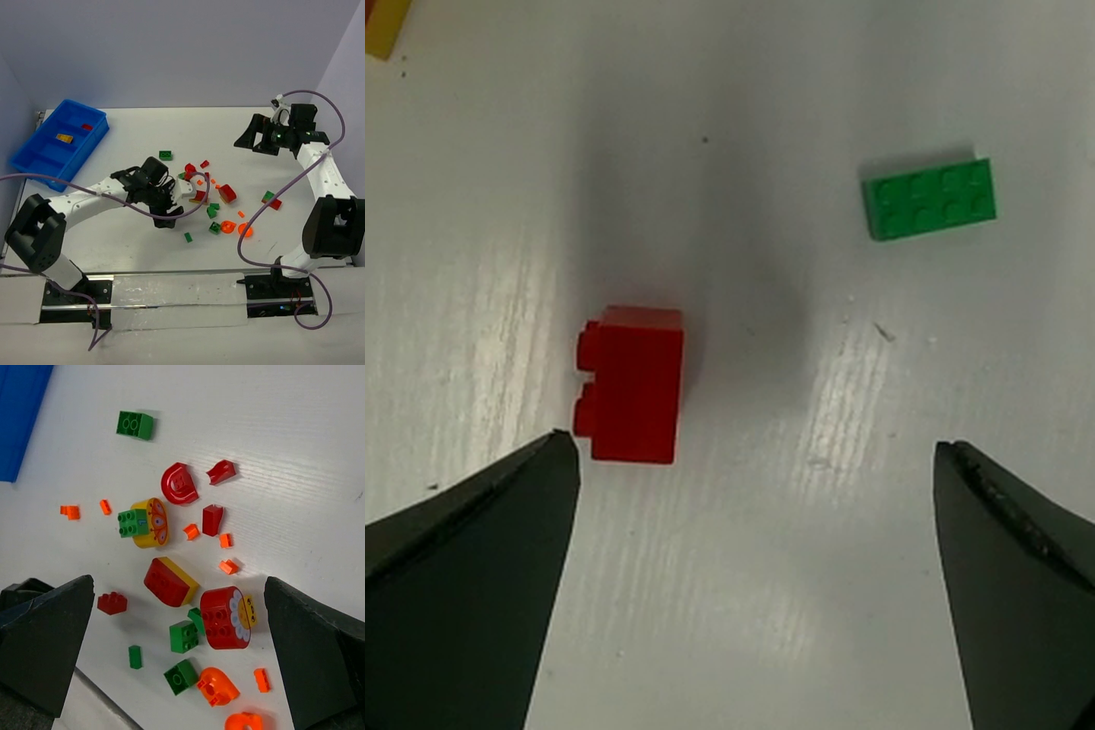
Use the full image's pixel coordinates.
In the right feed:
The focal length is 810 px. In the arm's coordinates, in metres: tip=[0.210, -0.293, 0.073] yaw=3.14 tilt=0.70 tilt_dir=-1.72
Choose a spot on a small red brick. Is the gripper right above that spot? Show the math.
Small red brick: at (631, 386)
Going straight down, the gripper lands at: (734, 374)
Error right in the picture ~ -0.025 m
Error up in the picture ~ 0.004 m
Picture right, in the arm's axes = (cos(yaw), sin(yaw)) = (cos(3.14), sin(3.14)) = (-1.000, 0.002)
Picture up, in the arm's axes = (-sin(yaw), cos(yaw)) = (-0.002, -1.000)
Move = error right * picture right + error up * picture up = -0.025 * (-1.000, 0.002) + 0.004 * (-0.002, -1.000) = (0.025, -0.004) m
Goal = tip + move = (0.210, -0.293) + (0.025, -0.004) = (0.235, -0.297) m
Length of the move = sqrt(0.025**2 + (-0.004)**2) = 0.025 m
Lined up (within 0.02 m)? 0.025 >= 0.02, so no
